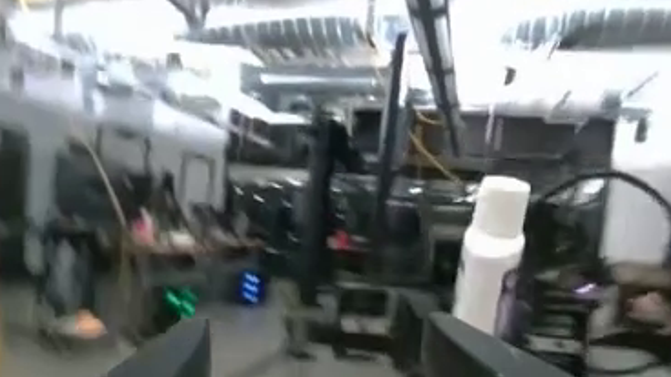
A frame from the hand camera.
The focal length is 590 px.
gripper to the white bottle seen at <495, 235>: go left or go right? right
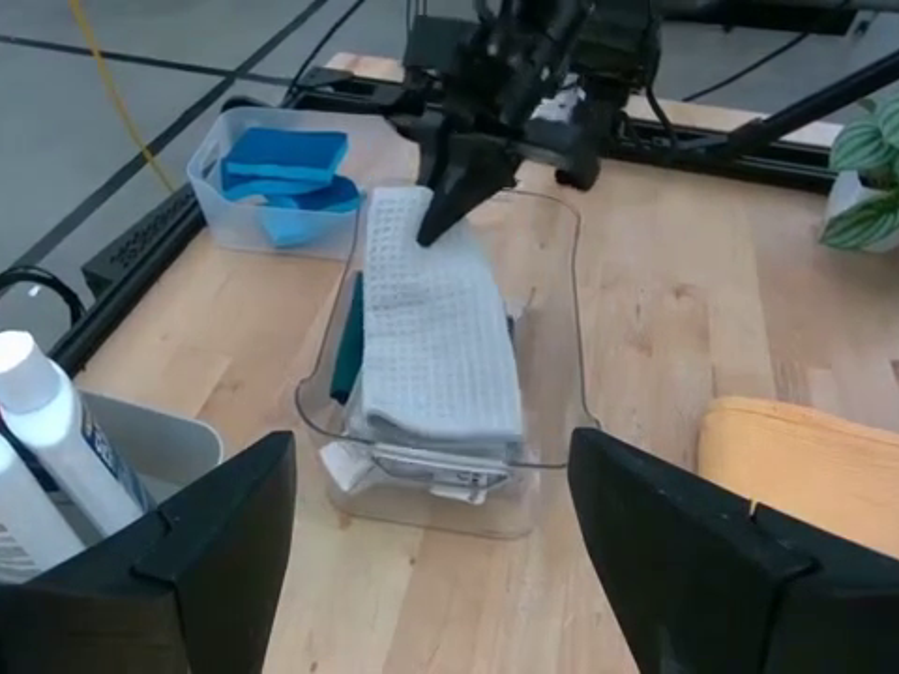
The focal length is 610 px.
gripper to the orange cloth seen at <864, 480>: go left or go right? right
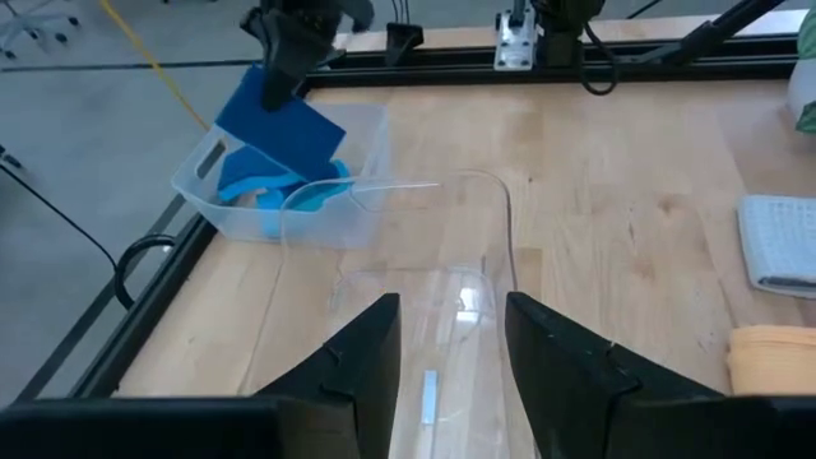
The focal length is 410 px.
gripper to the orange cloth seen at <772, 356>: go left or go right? right
